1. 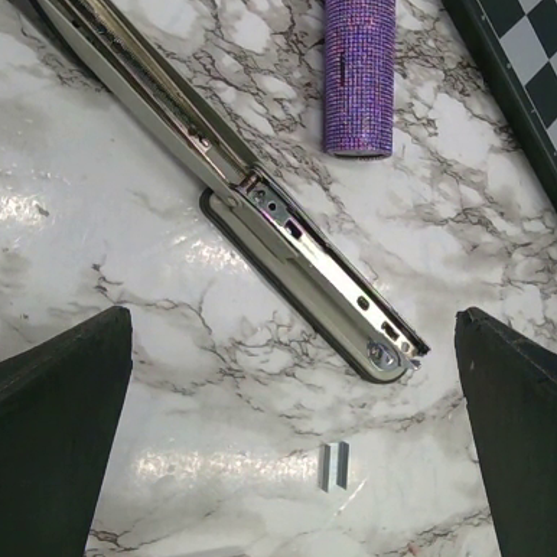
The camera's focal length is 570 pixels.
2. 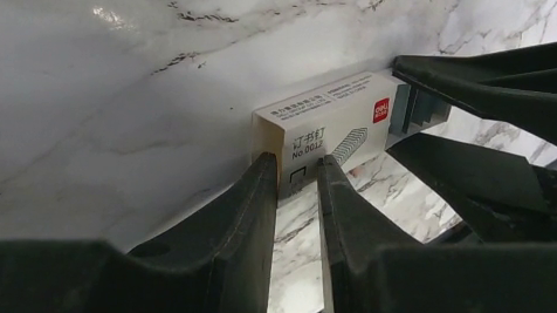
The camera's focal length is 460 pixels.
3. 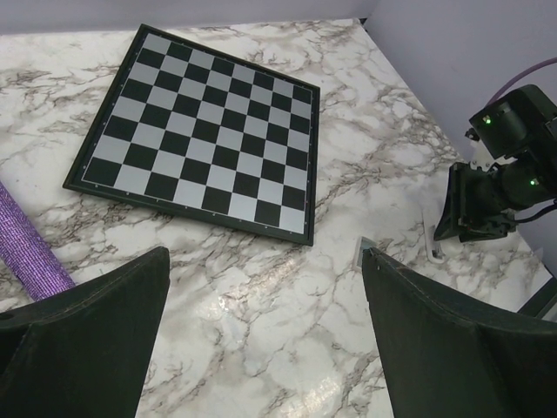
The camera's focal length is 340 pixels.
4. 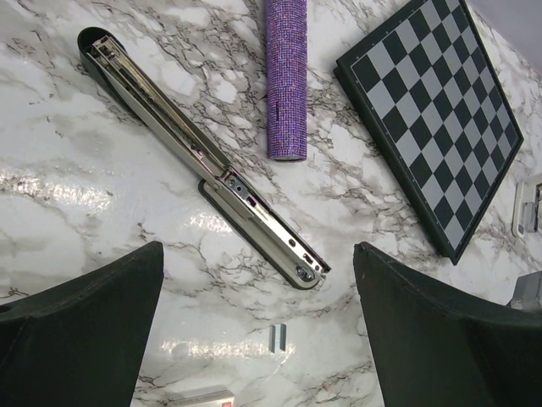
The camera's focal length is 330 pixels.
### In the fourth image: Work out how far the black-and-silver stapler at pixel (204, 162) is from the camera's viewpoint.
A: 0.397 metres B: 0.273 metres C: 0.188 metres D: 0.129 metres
B

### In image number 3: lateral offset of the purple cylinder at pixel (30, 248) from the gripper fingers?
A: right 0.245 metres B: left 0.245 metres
B

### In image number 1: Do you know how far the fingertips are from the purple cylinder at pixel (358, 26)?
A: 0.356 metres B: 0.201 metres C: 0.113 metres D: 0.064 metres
B

